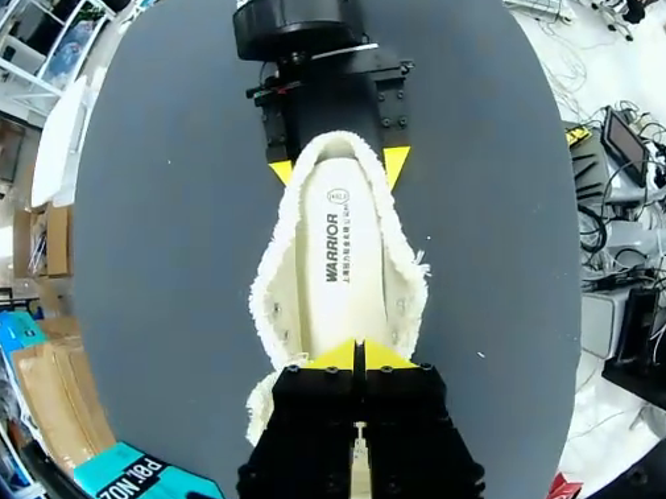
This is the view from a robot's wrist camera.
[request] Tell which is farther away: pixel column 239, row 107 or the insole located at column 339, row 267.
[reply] Pixel column 239, row 107
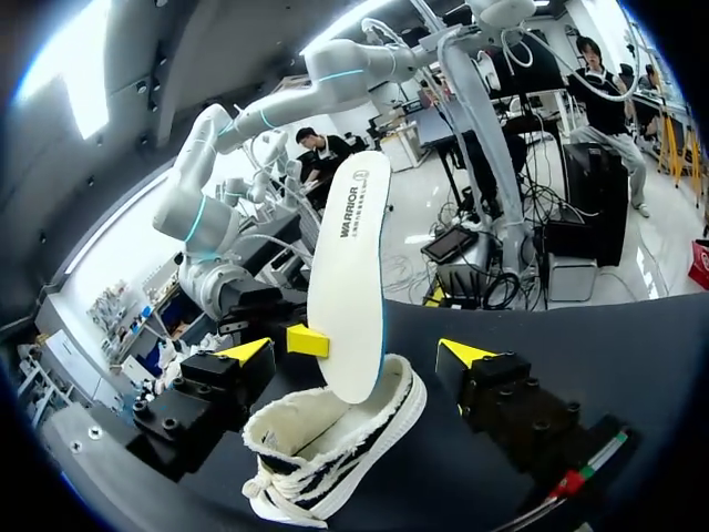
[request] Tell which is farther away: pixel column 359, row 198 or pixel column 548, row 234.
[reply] Pixel column 548, row 234
